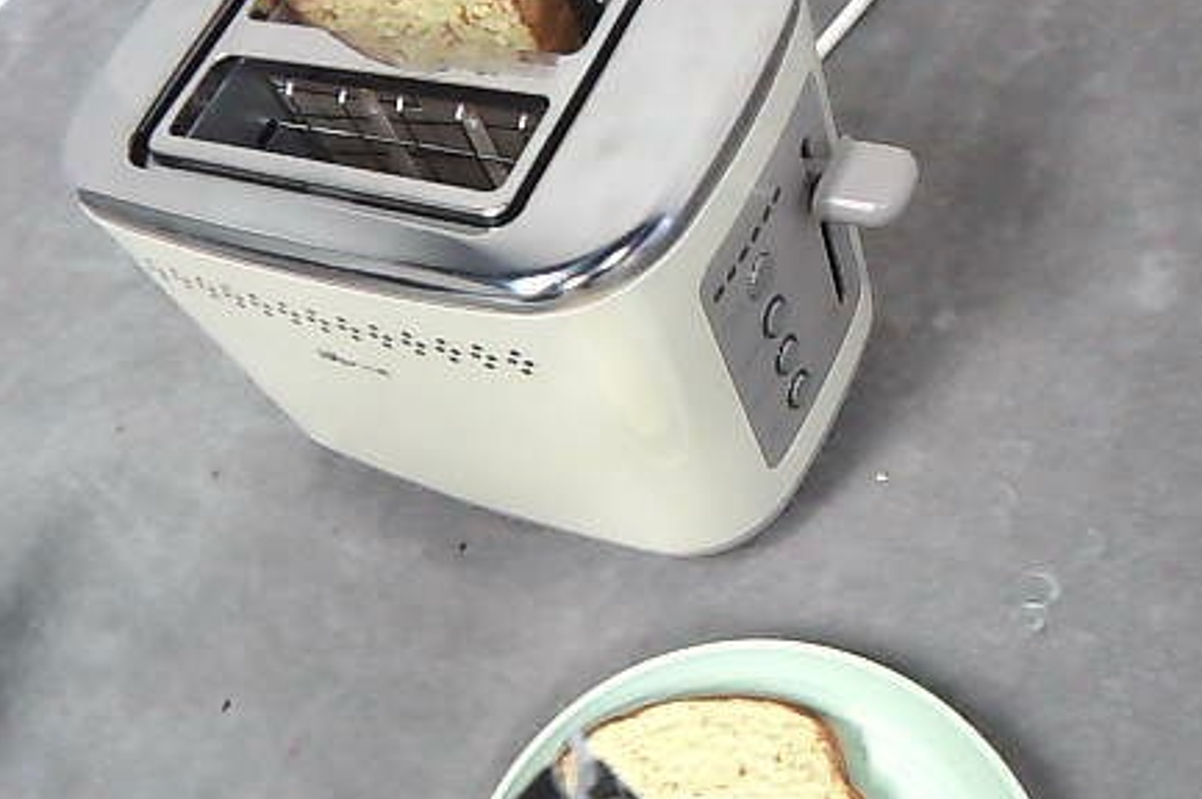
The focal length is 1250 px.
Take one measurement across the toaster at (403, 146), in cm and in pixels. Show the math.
Physical span ≈ 28.8 cm
Edges: (112, 58), (872, 288)
Span in the image = √((872 − 112)² + (288 − 58)²) = 794 px
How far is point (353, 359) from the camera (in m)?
0.43
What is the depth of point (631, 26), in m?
0.37
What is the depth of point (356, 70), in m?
0.41
